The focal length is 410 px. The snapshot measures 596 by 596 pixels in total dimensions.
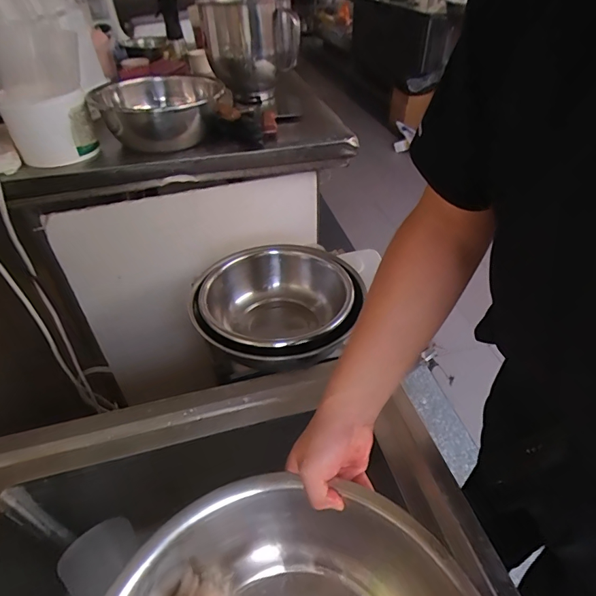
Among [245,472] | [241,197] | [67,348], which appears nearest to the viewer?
[245,472]

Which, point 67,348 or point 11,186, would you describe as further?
point 67,348

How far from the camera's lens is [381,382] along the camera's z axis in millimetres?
446

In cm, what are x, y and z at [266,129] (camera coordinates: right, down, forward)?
(-6.8, -36.1, 87.0)

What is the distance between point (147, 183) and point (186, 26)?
1263 mm

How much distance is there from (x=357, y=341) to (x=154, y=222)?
645 millimetres

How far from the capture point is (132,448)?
1.862 feet

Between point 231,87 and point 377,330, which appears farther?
point 231,87

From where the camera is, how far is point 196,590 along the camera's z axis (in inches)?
17.68

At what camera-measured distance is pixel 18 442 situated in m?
0.572

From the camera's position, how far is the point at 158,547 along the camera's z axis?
16.74 inches

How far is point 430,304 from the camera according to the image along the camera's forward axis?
1.478 feet

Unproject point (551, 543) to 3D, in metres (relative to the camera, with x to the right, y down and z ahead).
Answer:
(0.315, 0.305, 0.504)

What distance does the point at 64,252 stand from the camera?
87.6 centimetres

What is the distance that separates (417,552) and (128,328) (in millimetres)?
866

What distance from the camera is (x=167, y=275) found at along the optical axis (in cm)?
102.4

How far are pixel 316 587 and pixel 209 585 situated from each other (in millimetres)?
126

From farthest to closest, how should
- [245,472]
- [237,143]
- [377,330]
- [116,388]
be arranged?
[116,388]
[237,143]
[245,472]
[377,330]

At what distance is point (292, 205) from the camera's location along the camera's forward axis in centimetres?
102.4

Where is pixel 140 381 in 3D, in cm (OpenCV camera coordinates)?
(-44.9, 23.7, 115.5)

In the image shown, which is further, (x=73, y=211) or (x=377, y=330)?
(x=73, y=211)

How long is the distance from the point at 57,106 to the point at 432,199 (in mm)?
670

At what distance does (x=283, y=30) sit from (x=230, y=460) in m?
0.993
